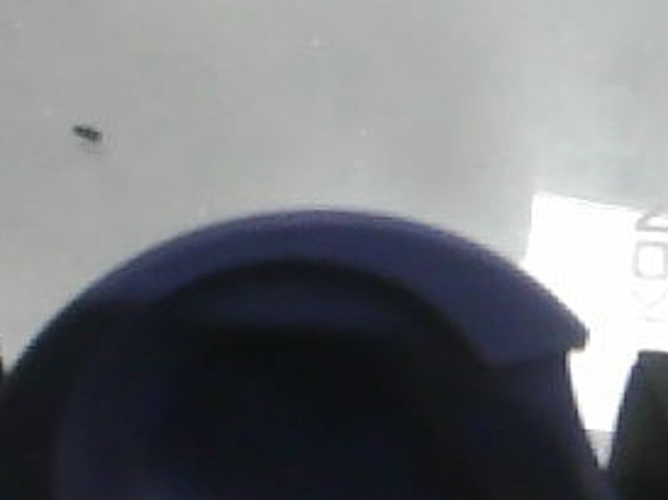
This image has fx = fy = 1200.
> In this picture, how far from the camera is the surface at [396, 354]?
~0.096m
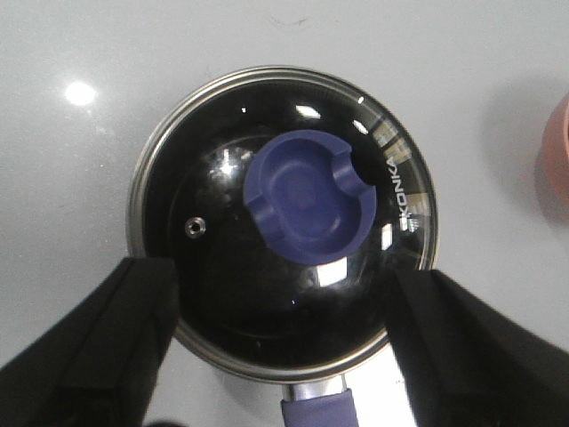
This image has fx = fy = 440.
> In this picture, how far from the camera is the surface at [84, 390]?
~0.071m
